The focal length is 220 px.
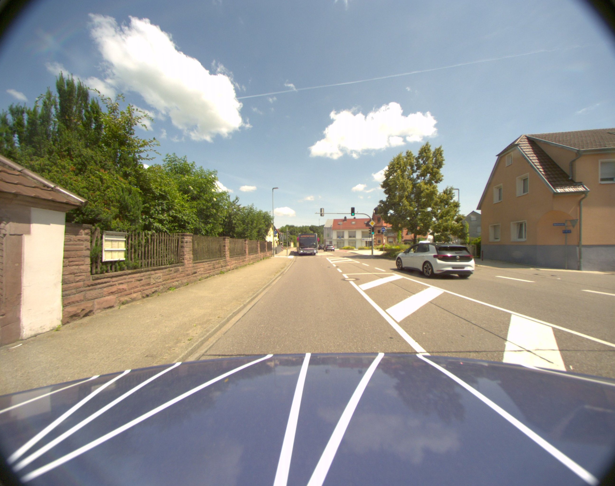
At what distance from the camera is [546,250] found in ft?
45.6

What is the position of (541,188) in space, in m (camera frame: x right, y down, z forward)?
(14.98, -3.65, 13.91)

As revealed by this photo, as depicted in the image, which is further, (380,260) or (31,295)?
(380,260)

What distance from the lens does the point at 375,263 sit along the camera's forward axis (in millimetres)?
17537

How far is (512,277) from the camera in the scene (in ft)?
35.3

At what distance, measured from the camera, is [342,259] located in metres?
21.0

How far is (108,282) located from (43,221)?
5.58 ft

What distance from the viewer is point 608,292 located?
298 inches

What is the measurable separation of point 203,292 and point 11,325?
159 inches

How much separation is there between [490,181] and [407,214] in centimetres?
741

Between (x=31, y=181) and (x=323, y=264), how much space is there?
50.1 ft

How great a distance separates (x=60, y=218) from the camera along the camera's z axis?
148 inches

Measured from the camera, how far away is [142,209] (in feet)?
19.9

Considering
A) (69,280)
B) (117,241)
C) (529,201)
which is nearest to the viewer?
(69,280)

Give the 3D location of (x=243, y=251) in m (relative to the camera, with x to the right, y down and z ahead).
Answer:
(-4.39, 0.41, 14.49)

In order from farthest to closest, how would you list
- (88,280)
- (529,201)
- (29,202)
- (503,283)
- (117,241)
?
(529,201)
(503,283)
(117,241)
(88,280)
(29,202)

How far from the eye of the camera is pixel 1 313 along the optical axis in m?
3.11

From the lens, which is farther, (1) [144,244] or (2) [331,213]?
(2) [331,213]

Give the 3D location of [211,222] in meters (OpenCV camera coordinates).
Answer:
(-4.52, -1.05, 9.99)

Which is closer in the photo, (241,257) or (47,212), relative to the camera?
(47,212)

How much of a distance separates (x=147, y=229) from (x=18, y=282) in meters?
3.02

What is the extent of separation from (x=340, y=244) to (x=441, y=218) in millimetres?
46742

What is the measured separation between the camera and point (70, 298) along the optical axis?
402 cm
